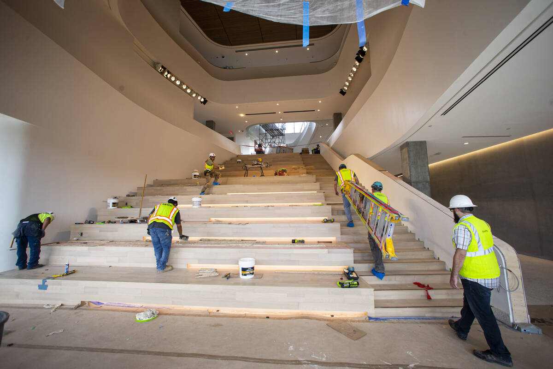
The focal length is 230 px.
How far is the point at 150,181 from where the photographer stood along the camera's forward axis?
7.85 m

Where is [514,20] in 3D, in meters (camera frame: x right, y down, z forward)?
(2.45, -1.68, 2.38)

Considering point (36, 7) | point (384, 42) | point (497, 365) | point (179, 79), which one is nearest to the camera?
point (497, 365)

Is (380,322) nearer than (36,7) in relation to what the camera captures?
Yes

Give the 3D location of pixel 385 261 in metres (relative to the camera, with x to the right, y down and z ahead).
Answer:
(1.88, 1.32, 3.98)

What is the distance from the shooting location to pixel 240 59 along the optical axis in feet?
47.0

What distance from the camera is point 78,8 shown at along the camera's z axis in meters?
5.79

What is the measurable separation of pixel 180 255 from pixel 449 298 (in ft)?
14.0

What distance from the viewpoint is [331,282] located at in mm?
3336

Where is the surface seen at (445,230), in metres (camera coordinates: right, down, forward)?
(2.87, 0.78, 3.93)

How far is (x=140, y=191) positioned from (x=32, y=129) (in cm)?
288

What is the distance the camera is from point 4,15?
4160 mm

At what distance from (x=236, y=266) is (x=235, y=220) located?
1622 millimetres

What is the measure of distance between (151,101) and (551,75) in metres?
10.0

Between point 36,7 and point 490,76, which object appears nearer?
point 490,76

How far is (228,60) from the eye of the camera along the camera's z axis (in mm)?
14344

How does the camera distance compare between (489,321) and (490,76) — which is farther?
(490,76)

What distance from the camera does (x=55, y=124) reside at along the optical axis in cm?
504

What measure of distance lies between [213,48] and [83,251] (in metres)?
13.1

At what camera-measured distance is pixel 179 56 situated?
10742 mm

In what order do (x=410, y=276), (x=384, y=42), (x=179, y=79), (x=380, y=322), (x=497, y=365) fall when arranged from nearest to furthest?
1. (x=497, y=365)
2. (x=380, y=322)
3. (x=410, y=276)
4. (x=384, y=42)
5. (x=179, y=79)

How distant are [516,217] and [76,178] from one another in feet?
38.1

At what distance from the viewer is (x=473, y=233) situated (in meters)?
2.29
